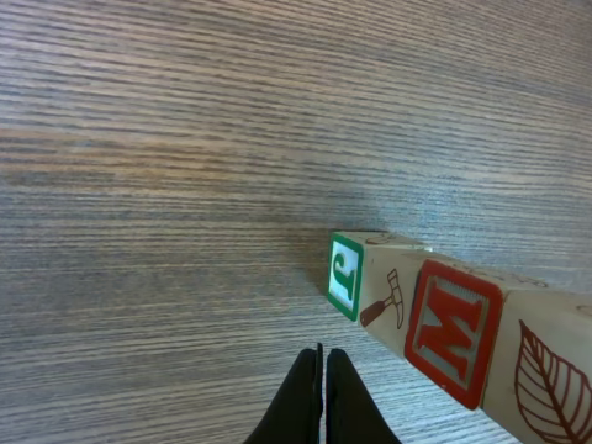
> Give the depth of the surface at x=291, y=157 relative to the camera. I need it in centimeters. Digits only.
15.9
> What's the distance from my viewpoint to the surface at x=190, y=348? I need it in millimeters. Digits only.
157
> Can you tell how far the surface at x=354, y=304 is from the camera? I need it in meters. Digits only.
0.146
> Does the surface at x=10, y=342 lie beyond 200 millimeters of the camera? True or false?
False.
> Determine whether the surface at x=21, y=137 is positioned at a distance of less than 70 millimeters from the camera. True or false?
False.
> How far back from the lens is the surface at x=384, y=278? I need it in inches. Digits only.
5.1
